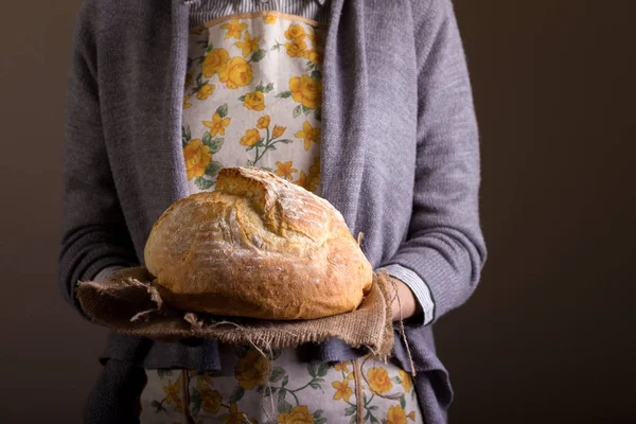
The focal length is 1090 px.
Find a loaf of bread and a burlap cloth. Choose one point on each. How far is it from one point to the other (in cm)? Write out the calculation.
Loaf of bread: pixel (257, 252), depth ≈ 116.6 cm
Burlap cloth: pixel (262, 334), depth ≈ 113.7 cm
Offset across the image ≈ 8.4 cm
Depth offset = 116.6 - 113.7 = 2.9 cm
Straight-line distance = √(offset across the image² + depth offset²) = √(8.4² + 2.9²) = 8.9 cm
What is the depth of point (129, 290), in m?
1.183
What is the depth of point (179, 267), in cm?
117.6
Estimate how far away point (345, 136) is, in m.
1.469
